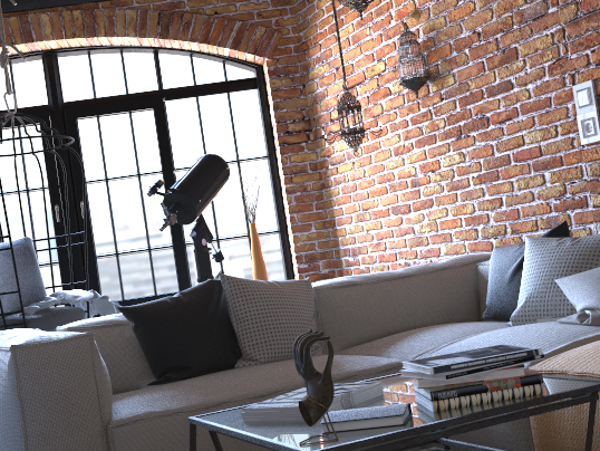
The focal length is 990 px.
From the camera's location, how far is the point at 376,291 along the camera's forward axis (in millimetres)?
4298

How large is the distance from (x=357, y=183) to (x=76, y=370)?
3.36 metres

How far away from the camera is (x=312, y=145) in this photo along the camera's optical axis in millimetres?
6615

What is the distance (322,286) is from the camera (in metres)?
4.24

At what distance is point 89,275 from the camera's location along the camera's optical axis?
666 centimetres

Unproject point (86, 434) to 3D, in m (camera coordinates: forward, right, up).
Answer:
(3.03, -0.66, -0.64)

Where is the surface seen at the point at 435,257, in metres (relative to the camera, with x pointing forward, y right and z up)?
(5.44, 0.74, -0.17)

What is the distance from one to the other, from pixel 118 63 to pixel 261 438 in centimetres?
4352

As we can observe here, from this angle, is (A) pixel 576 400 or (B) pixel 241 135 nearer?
(A) pixel 576 400

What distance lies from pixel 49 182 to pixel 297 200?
5.53 ft

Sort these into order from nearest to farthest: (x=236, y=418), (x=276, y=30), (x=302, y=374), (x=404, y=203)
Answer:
(x=302, y=374), (x=236, y=418), (x=404, y=203), (x=276, y=30)

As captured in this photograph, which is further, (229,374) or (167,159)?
(167,159)

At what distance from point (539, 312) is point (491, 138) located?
1400 millimetres

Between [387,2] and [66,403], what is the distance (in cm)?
334

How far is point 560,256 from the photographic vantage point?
370cm

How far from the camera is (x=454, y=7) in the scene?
4982 millimetres

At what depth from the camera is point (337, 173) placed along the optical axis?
6370mm

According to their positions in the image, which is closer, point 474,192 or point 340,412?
point 340,412

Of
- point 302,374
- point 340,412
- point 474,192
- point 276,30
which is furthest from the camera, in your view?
point 276,30

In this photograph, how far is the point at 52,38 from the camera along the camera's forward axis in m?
6.42

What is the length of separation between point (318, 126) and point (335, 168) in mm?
338

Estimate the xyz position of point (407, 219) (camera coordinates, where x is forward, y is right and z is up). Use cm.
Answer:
(565, 61, 4)

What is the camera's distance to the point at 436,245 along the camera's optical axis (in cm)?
542
